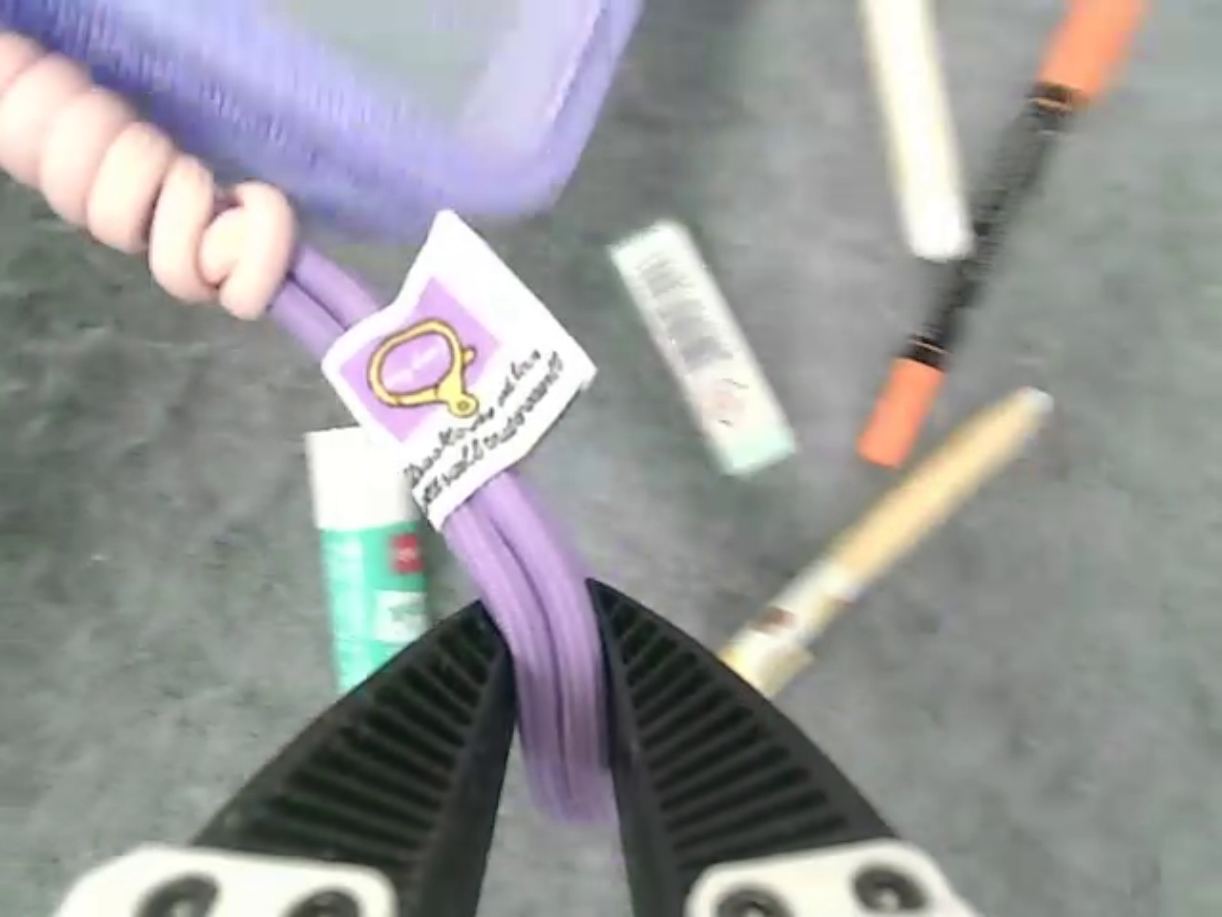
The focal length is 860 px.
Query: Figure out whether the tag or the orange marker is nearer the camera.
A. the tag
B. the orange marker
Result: A. the tag
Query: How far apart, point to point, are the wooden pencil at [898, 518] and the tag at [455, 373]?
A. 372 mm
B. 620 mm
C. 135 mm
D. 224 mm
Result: C. 135 mm
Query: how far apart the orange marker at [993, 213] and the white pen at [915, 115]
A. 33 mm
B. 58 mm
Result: A. 33 mm
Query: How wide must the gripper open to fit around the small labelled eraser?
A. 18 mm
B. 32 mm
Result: A. 18 mm
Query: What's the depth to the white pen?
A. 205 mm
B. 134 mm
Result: A. 205 mm
